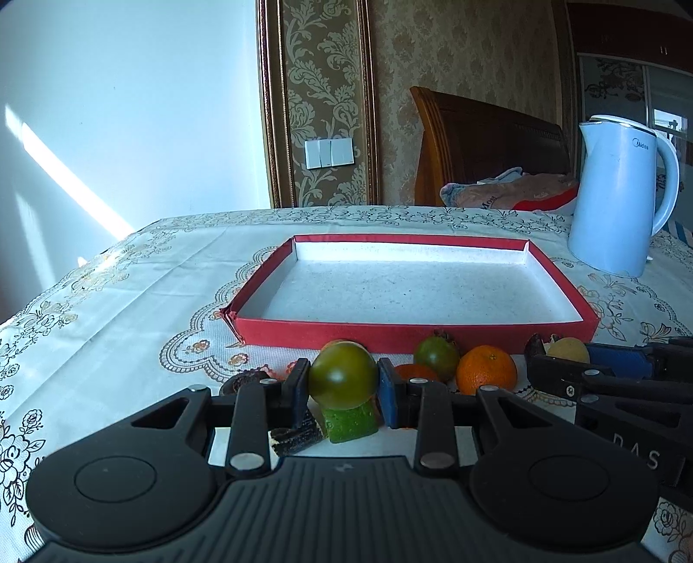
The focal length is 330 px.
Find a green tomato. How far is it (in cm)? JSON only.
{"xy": [342, 376], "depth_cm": 13.5}
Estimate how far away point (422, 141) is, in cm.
116.9
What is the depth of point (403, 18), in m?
0.962
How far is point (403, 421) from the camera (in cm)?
10.4
